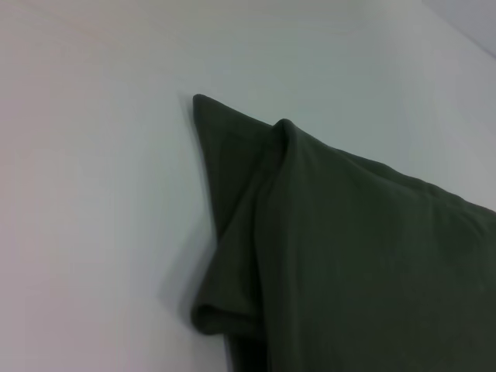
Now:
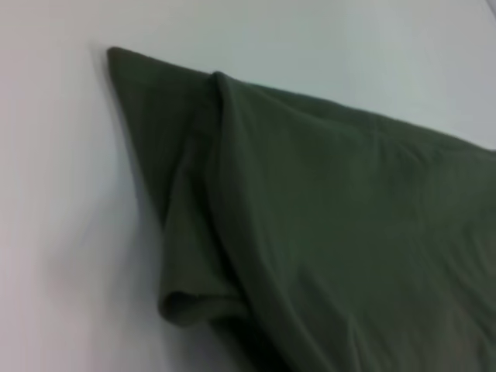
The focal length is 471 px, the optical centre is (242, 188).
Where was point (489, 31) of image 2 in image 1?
out of view
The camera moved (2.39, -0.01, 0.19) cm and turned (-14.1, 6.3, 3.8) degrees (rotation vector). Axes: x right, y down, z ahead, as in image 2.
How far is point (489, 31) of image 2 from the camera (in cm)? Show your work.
Same point in image 1: out of view, so can't triangulate
Estimated depth ≈ 84.5 cm
